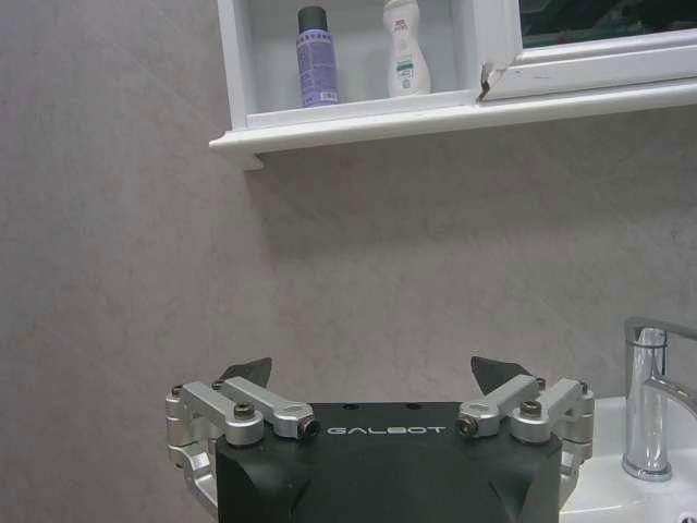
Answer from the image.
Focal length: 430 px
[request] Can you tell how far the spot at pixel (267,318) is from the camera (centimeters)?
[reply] 60.5cm
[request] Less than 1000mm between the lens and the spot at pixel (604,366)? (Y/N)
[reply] Y
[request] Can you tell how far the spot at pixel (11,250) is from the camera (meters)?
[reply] 0.606m
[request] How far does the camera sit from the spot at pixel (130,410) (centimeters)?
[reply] 62.0cm
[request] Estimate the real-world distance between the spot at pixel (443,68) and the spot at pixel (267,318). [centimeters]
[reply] 41.9cm
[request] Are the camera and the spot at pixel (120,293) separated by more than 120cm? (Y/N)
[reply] N
